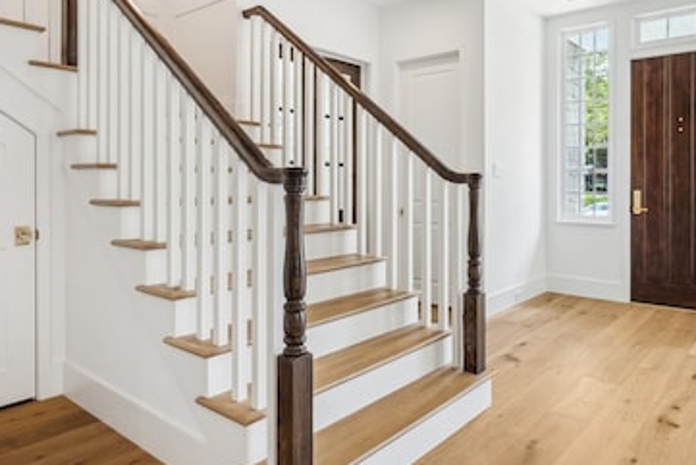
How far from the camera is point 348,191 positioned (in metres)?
3.38

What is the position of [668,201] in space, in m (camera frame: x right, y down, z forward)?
(2.84, -0.28, 4.36)

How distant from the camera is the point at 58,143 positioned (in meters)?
2.95

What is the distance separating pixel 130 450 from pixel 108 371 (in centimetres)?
41

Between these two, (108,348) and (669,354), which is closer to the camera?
(108,348)

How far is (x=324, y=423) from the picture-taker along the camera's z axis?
7.28 feet

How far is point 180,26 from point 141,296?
2.82m

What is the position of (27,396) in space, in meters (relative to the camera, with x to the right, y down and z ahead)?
(-1.61, 0.82, 2.99)

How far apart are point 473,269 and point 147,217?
62.1 inches

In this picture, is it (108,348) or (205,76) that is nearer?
(108,348)

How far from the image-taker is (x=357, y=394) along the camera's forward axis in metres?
2.33

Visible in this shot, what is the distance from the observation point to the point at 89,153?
113 inches

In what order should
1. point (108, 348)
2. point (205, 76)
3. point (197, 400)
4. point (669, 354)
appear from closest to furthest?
point (197, 400) → point (108, 348) → point (669, 354) → point (205, 76)

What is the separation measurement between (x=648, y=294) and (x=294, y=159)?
338cm

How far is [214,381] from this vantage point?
6.94ft

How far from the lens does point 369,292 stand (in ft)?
9.78

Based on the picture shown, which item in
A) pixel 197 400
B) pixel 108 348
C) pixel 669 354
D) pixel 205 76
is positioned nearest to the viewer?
pixel 197 400

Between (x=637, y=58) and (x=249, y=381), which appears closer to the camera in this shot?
(x=249, y=381)

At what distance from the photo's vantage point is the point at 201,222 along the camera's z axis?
2.11 metres

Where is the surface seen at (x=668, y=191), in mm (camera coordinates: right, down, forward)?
(2839, -360, 4345)

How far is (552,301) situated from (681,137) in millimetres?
1849

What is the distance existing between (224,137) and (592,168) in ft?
13.2

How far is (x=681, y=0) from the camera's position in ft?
13.4
